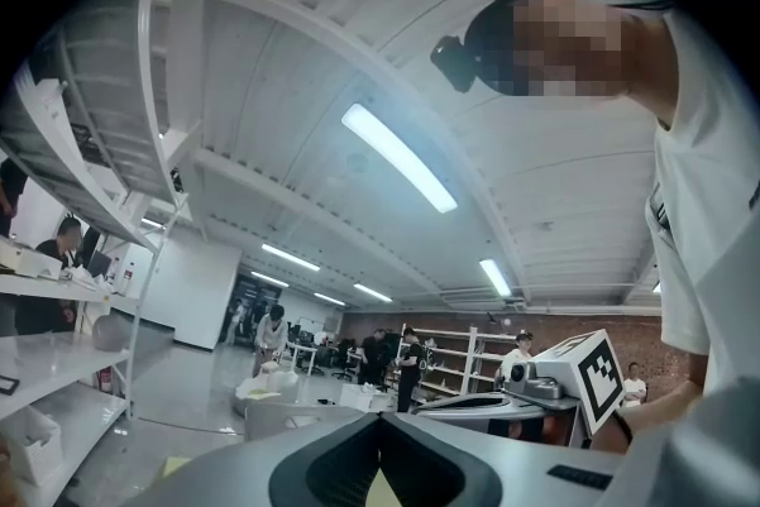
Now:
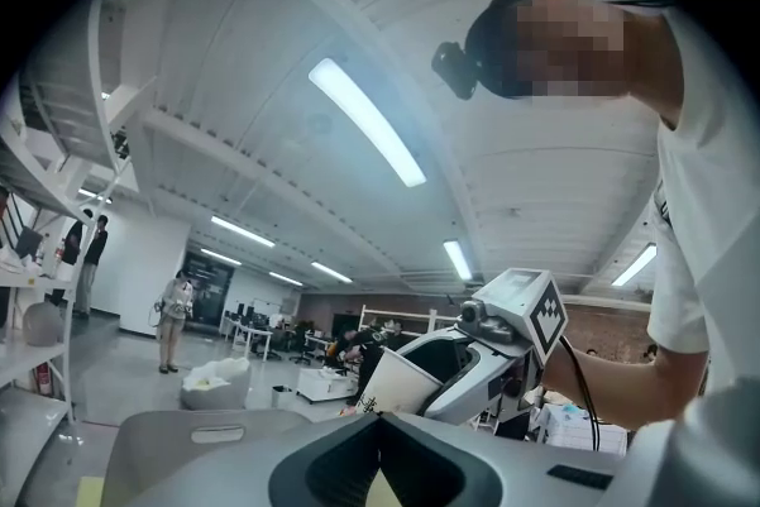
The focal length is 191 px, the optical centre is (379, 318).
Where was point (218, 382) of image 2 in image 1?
[268, 392]
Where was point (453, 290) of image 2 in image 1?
[493, 306]
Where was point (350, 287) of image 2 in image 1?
[391, 306]
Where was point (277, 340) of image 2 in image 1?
[321, 356]
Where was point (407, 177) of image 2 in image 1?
[439, 204]
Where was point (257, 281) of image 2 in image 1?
[302, 301]
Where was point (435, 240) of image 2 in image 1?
[471, 259]
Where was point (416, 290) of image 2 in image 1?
[455, 307]
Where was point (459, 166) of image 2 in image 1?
[488, 187]
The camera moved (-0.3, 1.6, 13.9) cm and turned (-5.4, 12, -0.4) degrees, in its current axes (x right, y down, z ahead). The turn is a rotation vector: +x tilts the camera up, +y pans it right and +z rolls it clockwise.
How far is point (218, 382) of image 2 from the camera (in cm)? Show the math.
Match in image 1: (268, 392)
Lens distortion: too large to triangulate
Estimated depth: about 164.4 cm
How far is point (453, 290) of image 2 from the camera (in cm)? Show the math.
Match in image 1: (493, 306)
Lens distortion: too large to triangulate
Estimated depth: about 425.1 cm
